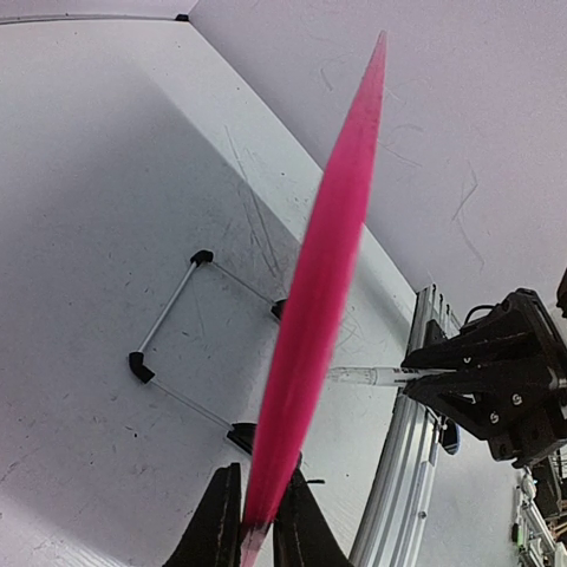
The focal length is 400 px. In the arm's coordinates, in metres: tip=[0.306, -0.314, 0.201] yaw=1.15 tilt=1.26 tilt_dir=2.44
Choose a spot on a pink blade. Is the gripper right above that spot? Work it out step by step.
Pink blade: at (314, 306)
Where the gripper would land: (63, 507)
Gap right in the image ≈ -0.043 m, after correcting for the viewing angle (in raw pixels, the point is right of the landing spot)
Gap up in the image ≈ 0.003 m
Image right, in the arm's axes = (cos(yaw), sin(yaw)) = (cos(1.15), sin(1.15)) = (0.408, 0.913)
Image up, in the arm's axes = (-sin(yaw), cos(yaw)) = (-0.913, 0.408)
Move = gap right · image right + gap up · image up = -0.043 · (0.408, 0.913) + 0.003 · (-0.913, 0.408) = (-0.020, -0.038) m
New position = tip + move = (0.306, -0.314) + (-0.020, -0.038) = (0.286, -0.352) m
Length of the move = √((-0.020)² + (-0.038)²) = 0.043 m
Lined up (within 0.02 m)? 0.043 ≥ 0.02, so no
